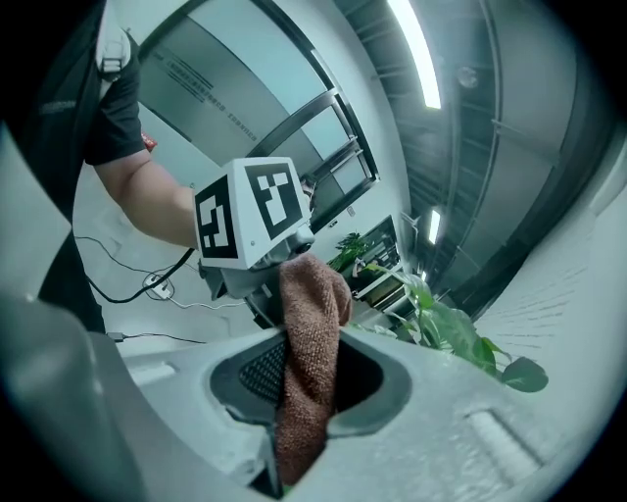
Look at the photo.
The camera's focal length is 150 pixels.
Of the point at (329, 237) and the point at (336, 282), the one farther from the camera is the point at (329, 237).
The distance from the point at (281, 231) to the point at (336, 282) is 0.06 meters.
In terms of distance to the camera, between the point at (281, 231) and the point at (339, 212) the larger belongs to the point at (339, 212).
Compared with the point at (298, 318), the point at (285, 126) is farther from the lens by 1.45 meters.
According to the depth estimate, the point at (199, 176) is 1.53 meters from the camera.
